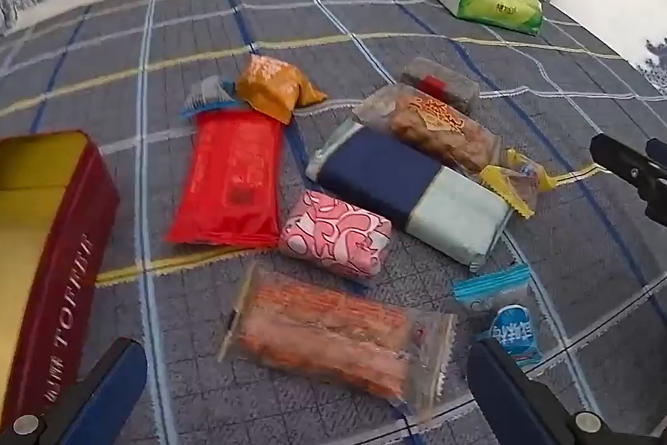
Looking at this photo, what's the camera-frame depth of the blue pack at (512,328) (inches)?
7.0
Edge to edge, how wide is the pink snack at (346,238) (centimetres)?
4.0
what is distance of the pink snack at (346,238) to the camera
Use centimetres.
21.2
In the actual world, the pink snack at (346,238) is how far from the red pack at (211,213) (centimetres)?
9.0
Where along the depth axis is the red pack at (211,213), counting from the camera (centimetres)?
24.2
